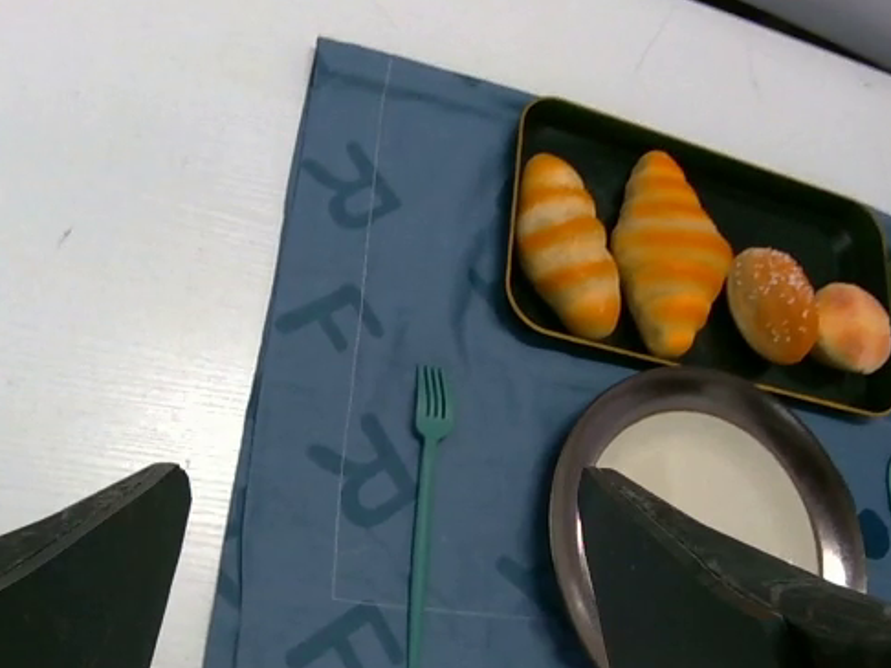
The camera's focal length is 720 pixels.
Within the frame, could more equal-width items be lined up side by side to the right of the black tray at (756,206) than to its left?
no
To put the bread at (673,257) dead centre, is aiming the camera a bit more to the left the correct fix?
no
